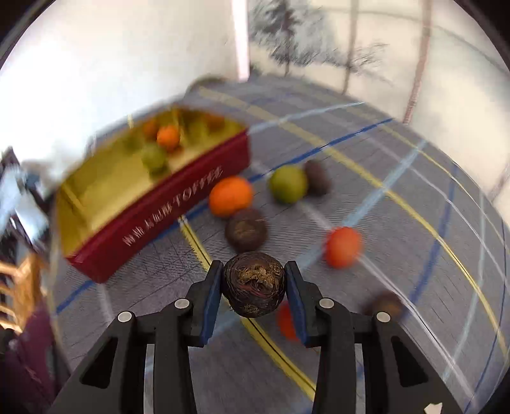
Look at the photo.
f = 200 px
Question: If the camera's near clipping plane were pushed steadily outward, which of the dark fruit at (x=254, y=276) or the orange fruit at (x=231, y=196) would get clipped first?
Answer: the dark fruit

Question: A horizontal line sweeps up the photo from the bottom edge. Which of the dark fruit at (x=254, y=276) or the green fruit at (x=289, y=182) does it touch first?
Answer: the dark fruit

